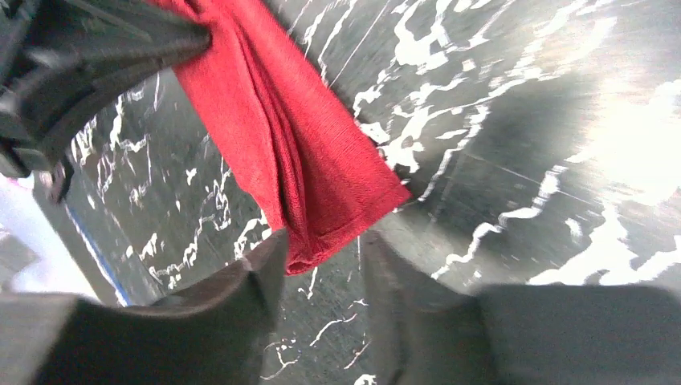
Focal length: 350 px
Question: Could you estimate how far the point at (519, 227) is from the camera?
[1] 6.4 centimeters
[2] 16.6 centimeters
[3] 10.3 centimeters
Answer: [2] 16.6 centimeters

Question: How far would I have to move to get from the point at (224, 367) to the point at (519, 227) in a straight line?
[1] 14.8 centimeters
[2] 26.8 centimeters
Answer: [1] 14.8 centimeters

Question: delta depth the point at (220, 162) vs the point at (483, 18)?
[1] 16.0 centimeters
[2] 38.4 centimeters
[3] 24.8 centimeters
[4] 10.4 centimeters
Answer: [4] 10.4 centimeters

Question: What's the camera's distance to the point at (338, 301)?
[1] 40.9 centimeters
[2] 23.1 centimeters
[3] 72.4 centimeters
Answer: [2] 23.1 centimeters

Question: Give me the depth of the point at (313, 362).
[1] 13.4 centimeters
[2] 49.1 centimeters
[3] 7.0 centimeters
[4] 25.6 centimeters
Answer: [4] 25.6 centimeters

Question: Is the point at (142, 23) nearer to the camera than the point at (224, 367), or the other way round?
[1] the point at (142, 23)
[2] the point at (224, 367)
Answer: [2] the point at (224, 367)

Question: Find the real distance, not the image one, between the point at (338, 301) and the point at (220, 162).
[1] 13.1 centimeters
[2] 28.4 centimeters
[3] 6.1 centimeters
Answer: [1] 13.1 centimeters

